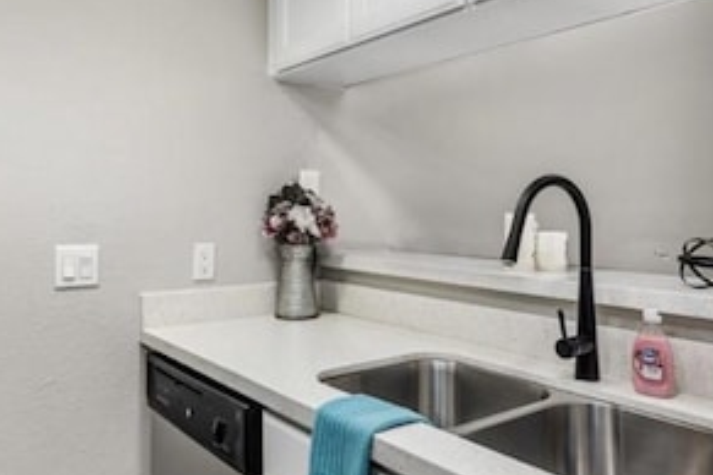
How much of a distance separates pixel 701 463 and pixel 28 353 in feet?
5.50

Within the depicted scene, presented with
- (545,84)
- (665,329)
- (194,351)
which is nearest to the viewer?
(665,329)

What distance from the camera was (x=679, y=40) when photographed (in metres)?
2.64

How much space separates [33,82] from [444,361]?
4.61 ft

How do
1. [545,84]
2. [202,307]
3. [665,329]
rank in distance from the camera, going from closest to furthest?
[665,329]
[202,307]
[545,84]

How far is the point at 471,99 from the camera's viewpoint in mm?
2564

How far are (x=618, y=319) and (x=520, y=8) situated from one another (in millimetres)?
768

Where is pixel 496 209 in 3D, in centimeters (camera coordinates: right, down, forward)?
(55, -12, 255)

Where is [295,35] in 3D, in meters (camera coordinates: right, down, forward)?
(-0.21, -0.69, 2.05)

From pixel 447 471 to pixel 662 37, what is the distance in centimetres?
232

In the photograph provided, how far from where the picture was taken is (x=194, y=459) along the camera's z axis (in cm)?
166

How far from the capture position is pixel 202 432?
1606 millimetres

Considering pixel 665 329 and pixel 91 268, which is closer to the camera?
pixel 665 329

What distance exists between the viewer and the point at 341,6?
1.82 m

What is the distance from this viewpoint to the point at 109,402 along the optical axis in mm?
1890

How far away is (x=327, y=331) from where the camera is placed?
197 centimetres

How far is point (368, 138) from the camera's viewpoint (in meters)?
2.50

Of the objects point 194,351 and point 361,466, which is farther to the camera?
point 194,351

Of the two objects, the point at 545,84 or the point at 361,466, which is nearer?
the point at 361,466

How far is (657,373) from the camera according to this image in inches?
52.8

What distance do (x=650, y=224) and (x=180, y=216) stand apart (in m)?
1.88

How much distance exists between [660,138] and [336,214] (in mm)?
1407

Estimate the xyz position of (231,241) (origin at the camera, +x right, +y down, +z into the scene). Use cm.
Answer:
(-44, 1, 213)
